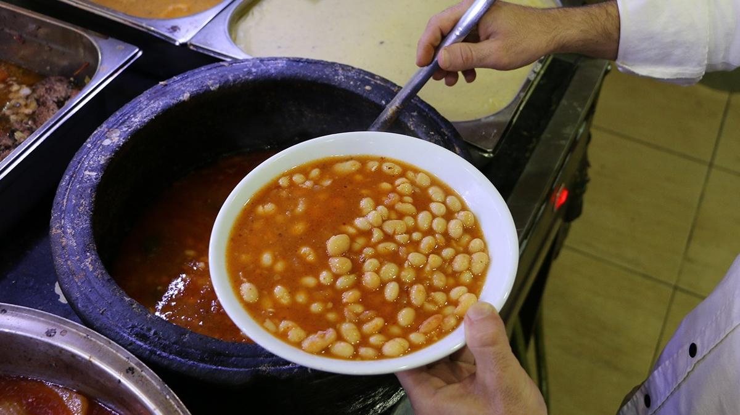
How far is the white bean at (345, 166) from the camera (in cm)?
91.7
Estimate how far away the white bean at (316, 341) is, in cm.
82.4
